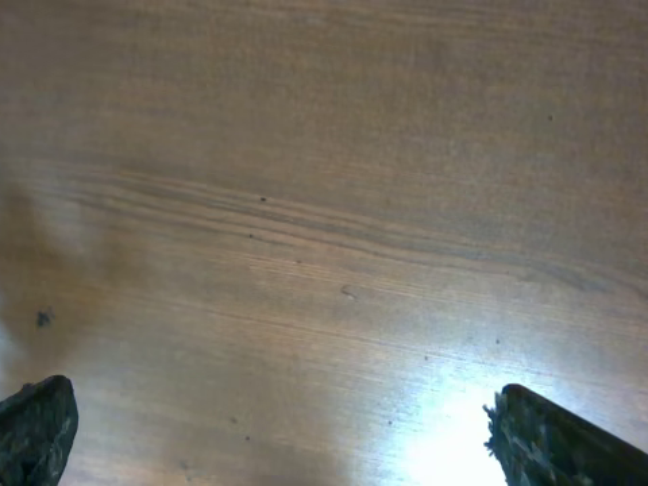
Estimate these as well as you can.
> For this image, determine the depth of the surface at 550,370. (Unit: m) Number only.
0.365
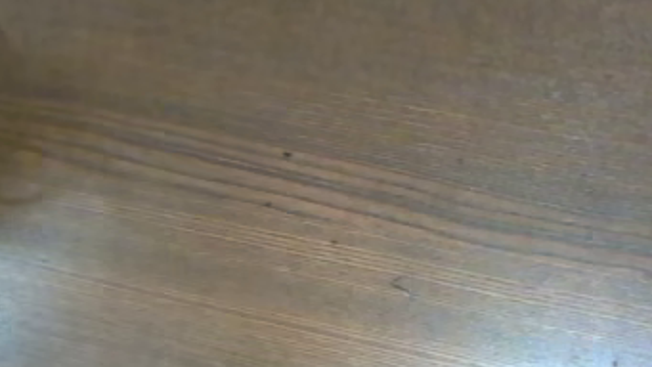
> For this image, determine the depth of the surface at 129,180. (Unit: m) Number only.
0.376
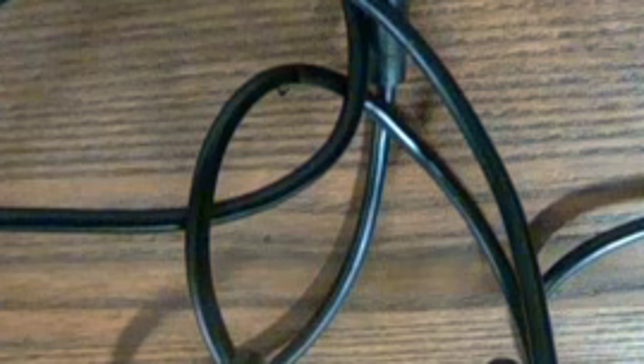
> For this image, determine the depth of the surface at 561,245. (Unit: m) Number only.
0.142
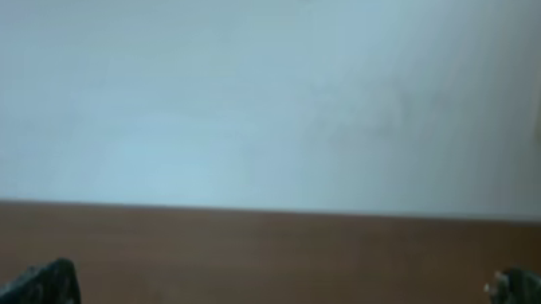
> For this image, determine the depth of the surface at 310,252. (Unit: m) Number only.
0.577
